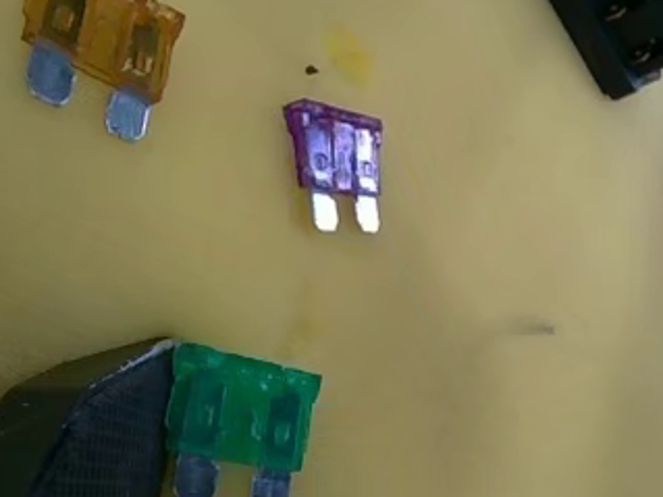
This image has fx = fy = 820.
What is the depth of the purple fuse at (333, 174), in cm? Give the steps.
Actual size ≈ 1.9 cm
Opposite edges: (333, 107), (333, 229)
Size in the image = 229 - 107 = 122 px
Distance from the camera = focal length * actual size / size in the image = 820 * 1.9 / 122 = 12.8 cm
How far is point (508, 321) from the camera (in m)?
0.156
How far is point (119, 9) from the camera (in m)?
0.101
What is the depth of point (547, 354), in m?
0.164
